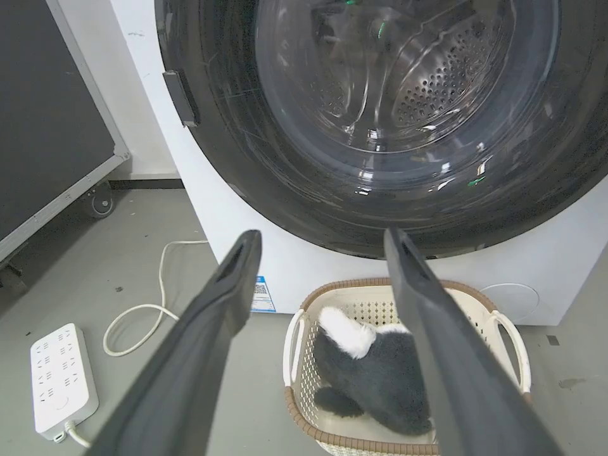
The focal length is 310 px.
Which is further into the scene, the washer at (549, 272) or the door at (220, 126)? The washer
Which is further into the scene, point (312, 23) or point (415, 405)? Point (415, 405)
Which is further into the scene, point (227, 235) or point (428, 194)? Point (227, 235)
Which is further into the scene, point (35, 402) or point (487, 218)? Point (35, 402)
Based on this photo, what's the distance between the door at (220, 126) and the washer at (549, 272)? 50.9 centimetres
What's the camera depth reading for point (485, 225)? 35.3 centimetres
Not the pixel distance, the real one: how far is point (312, 23) from point (227, 235)? 33.1 centimetres
Work out how far point (415, 405) is from point (428, 194). 27.6 centimetres
